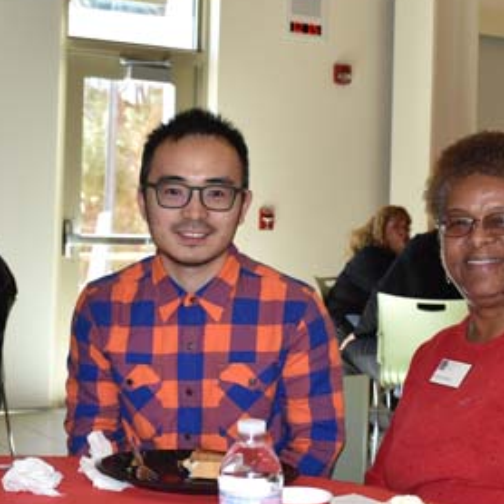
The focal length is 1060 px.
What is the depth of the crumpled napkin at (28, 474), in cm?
185.0
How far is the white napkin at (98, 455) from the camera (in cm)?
196.7
